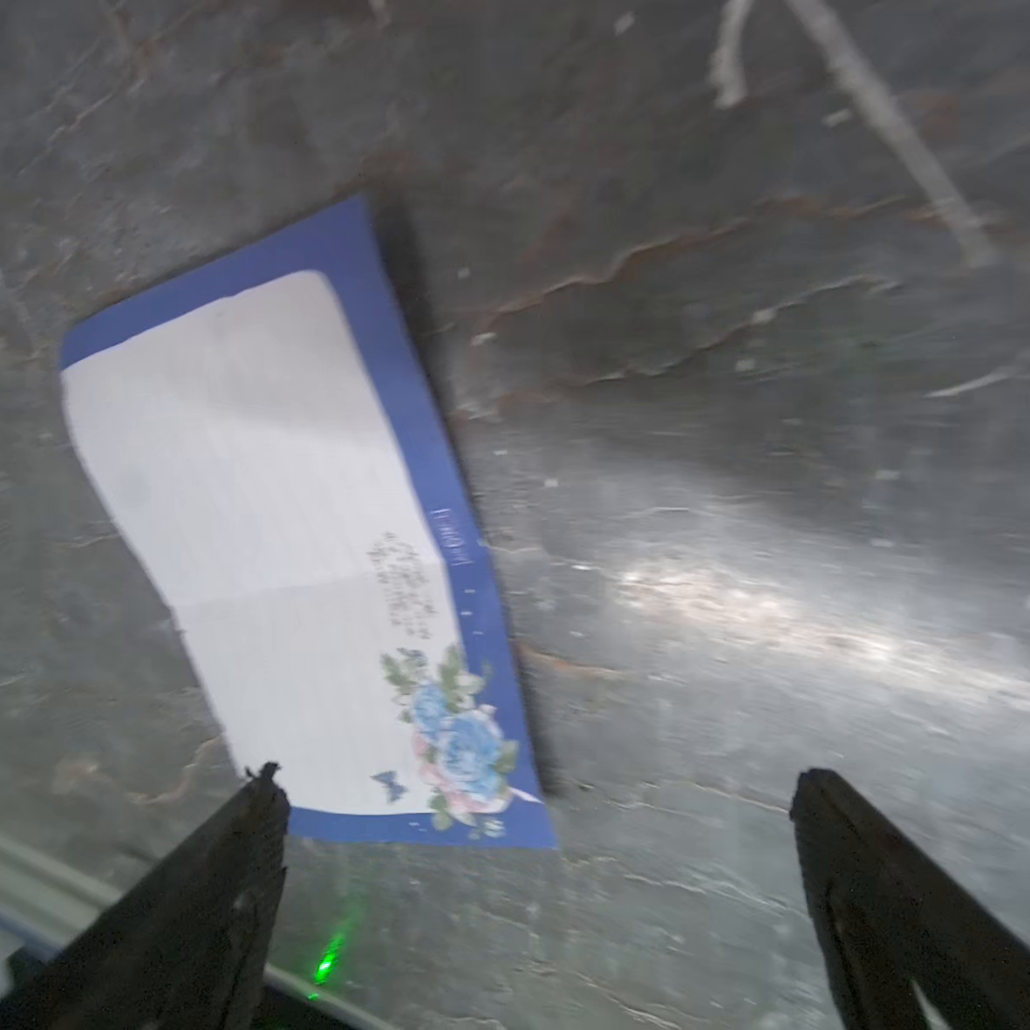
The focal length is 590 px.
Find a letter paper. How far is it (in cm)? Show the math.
Position in the image: (267, 526)
Opposite edges: (201, 266), (398, 841)
Size in the image = sqrt((398 - 201)^2 + (841 - 266)^2) = 608 px
Actual size: about 17.3 cm
Distance = focal length * actual size / size in the image = 590 * 17.3 / 608 = 16.8 cm
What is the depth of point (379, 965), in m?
0.223
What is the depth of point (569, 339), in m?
0.135
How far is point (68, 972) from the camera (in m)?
0.061
